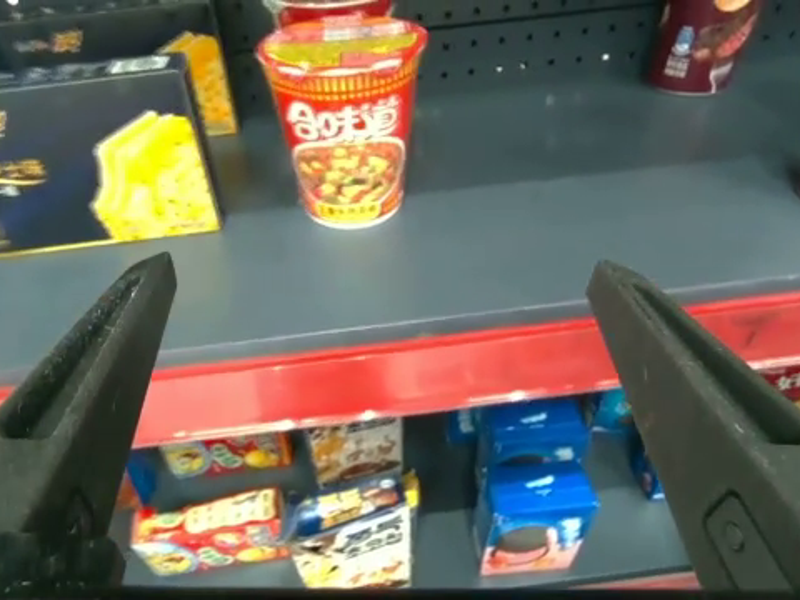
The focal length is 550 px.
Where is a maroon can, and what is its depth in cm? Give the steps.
Pixel: (695, 35)
Edge pixels: (659, 33), (738, 52)
Size in the image = √((738 - 659)² + (52 - 33)²) = 81 px
True size ≈ 6.2 cm
Distance from the camera = focal length · true size / size in the image = 550 · 6.2 / 81 = 42.1 cm
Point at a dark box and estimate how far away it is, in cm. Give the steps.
Pixel: (62, 152)
Edge pixels: (44, 70), (65, 247)
Size in the image = √((65 - 44)² + (247 - 70)²) = 178 px
True size ≈ 10.5 cm
Distance from the camera = focal length · true size / size in the image = 550 · 10.5 / 178 = 32.4 cm
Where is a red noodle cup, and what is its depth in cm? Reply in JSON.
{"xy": [340, 64], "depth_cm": 27.1}
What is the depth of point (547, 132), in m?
0.42
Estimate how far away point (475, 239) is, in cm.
33.3
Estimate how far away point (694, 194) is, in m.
0.35
